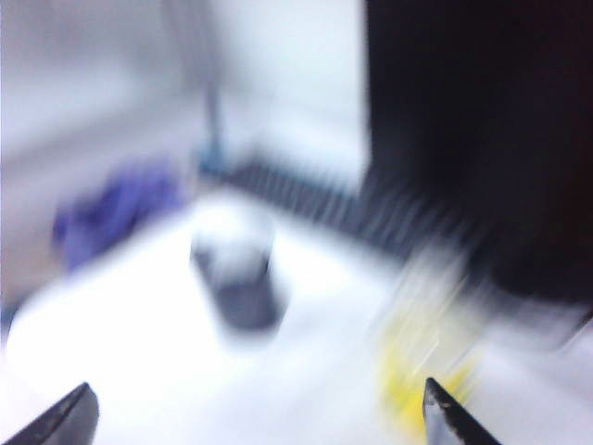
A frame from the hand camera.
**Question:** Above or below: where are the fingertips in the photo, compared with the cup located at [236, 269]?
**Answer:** below

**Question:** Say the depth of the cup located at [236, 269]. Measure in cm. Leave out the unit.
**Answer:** 38.5

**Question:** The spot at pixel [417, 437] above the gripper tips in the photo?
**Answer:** no

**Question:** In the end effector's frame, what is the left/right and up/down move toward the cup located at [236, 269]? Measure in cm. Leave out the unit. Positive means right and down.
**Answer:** [-5.6, 15.7]

